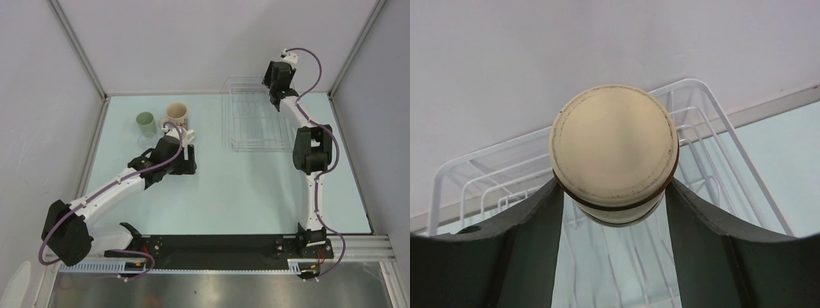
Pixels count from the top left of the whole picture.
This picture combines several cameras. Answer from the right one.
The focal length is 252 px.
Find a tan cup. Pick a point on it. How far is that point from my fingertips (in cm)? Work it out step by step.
Where the fingertips would meet: at (615, 184), depth ≈ 14.9 cm
Tan cup: at (614, 151), depth ≈ 11.8 cm
Ahead = object depth − fingertip depth = 11.8 − 14.9 = -3.1 cm
Right of the fingertips ≈ -0.1 cm
Down from the fingertips ≈ -1.9 cm
Straight-line distance = √(ahead² + right² + down²) = √((-3.1)² + (-0.1)² + (-1.9)²) = 3.6 cm
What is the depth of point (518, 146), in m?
0.292
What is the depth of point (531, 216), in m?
0.091
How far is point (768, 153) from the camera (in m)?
0.310
